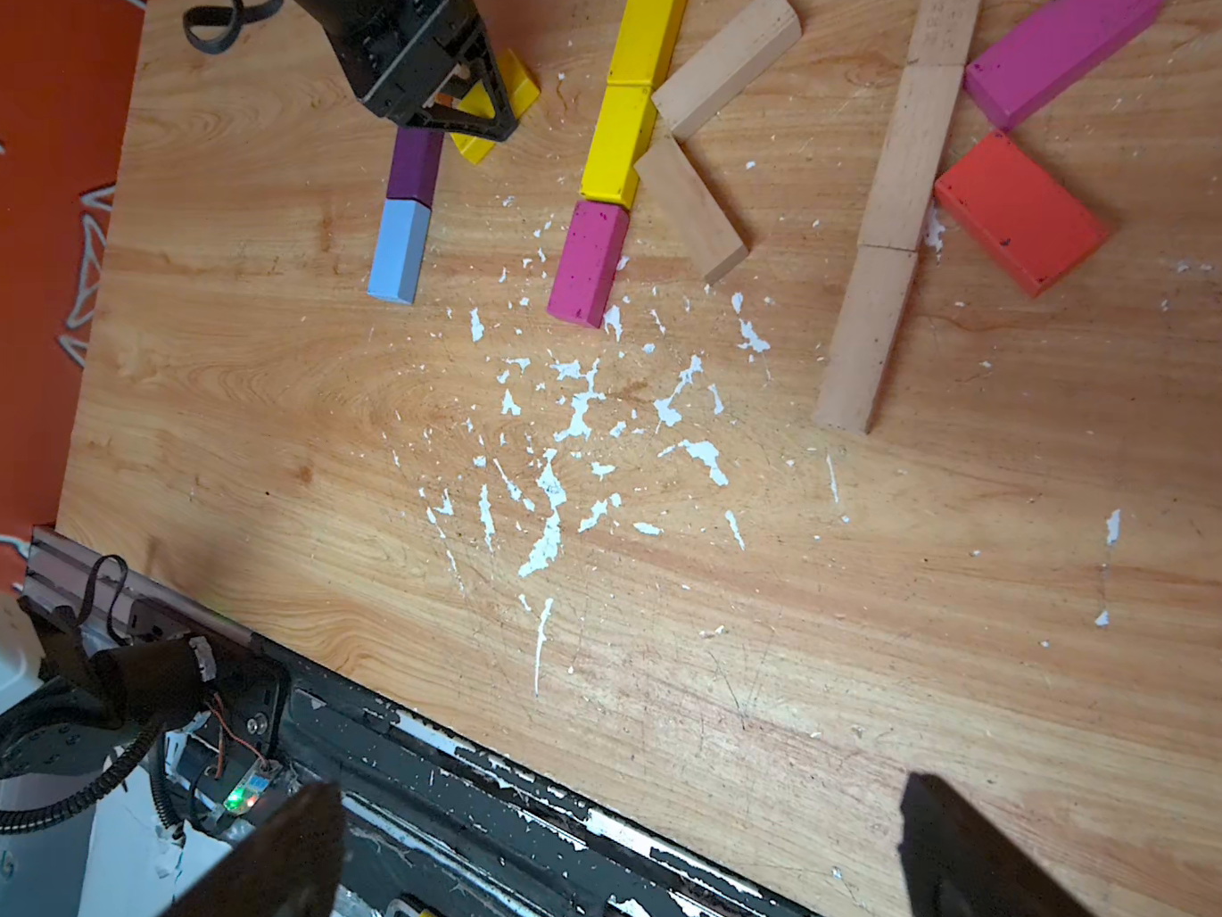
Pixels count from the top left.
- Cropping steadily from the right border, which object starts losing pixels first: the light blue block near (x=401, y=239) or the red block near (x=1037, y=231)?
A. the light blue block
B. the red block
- B
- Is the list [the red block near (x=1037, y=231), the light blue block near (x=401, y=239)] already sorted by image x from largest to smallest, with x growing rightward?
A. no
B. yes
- B
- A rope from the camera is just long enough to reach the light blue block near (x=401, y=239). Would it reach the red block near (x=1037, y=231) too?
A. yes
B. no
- A
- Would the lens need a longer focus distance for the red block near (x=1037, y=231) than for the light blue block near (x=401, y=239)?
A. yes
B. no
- B
